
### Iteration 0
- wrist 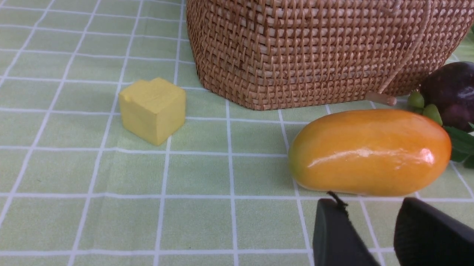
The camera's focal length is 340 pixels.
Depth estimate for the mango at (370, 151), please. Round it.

0.21 m


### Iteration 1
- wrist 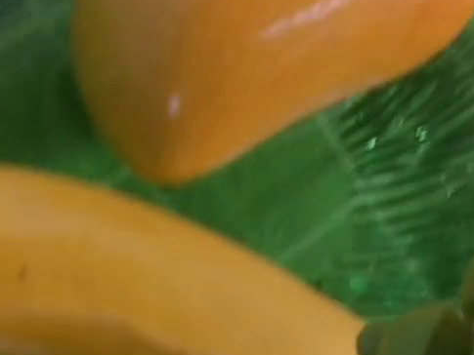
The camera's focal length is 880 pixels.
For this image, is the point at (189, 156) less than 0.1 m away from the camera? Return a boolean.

False

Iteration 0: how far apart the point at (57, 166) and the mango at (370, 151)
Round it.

0.21 m

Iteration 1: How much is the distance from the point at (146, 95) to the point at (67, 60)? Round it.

0.05 m

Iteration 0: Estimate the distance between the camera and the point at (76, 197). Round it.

0.22 m

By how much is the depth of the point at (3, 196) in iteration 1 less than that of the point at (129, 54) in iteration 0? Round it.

0.14 m

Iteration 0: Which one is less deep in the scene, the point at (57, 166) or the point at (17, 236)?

The point at (17, 236)

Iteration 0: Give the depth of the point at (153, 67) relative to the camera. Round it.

0.32 m

